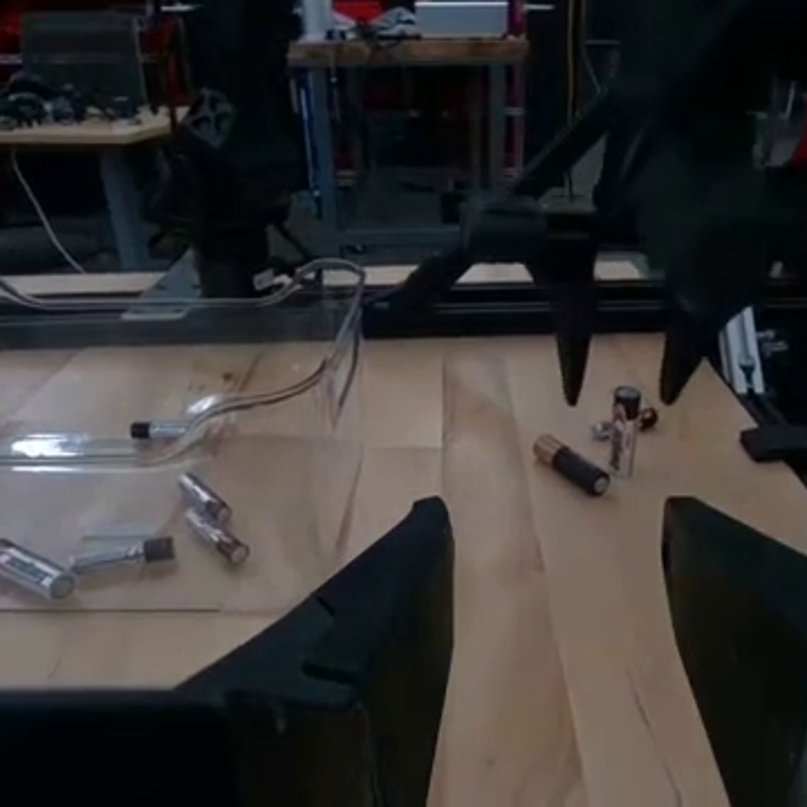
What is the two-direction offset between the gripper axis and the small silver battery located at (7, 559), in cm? To center the small silver battery located at (7, 559) on the tool axis, the gripper moves 23.2 centimetres to the left and 12.5 centimetres down.
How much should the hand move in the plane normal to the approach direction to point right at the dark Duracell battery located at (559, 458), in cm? It's 3.1 centimetres to the right and 10.7 centimetres down.
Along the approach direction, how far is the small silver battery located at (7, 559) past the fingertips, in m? About 0.195 metres.
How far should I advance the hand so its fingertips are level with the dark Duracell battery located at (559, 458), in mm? About 272 millimetres along the axis.
